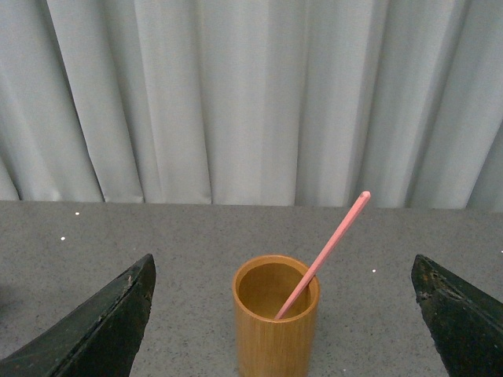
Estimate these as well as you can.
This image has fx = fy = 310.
Q1. Is the cup at (273, 345) less than 10cm from where the fingers end? Write 1 for yes and 0 for no.
A1. 0

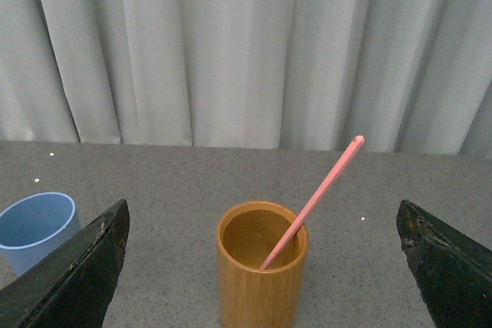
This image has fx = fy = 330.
Q2. Is the cup at (259, 298) less than 44cm from where the fingers end? Write 1 for yes and 0 for no.
A2. 1

